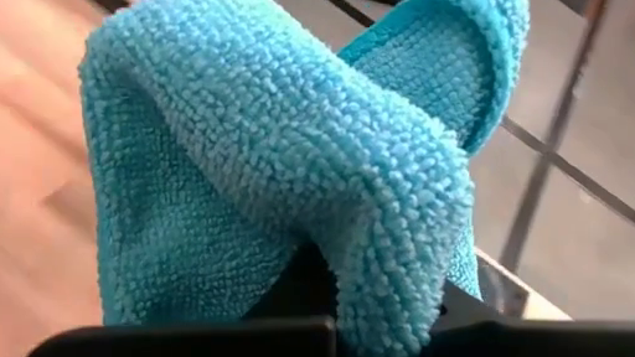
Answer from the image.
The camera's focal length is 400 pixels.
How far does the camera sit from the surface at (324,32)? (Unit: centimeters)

174.8 centimeters

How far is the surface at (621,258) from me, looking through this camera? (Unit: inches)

66.7 inches

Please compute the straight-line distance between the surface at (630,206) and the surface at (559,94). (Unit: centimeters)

63.6 centimeters

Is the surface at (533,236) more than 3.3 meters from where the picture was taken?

no

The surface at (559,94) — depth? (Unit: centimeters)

206.8 centimeters

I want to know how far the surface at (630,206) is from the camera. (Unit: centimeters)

186.2 centimeters

